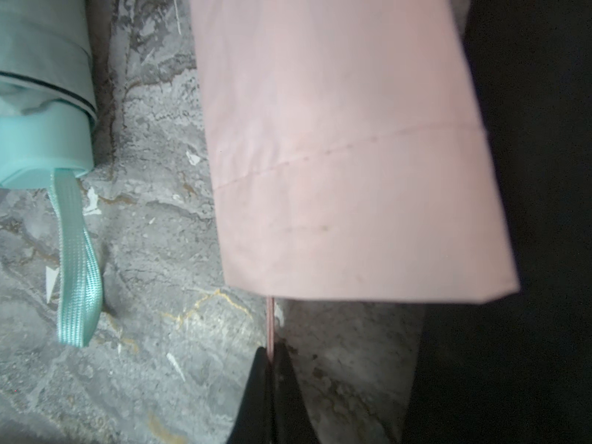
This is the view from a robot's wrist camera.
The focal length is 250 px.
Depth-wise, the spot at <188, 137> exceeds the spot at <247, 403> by 1.4 inches.
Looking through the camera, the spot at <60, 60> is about 3.4 inches away.
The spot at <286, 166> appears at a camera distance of 2.4 inches.
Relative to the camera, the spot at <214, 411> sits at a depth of 4.2 inches.
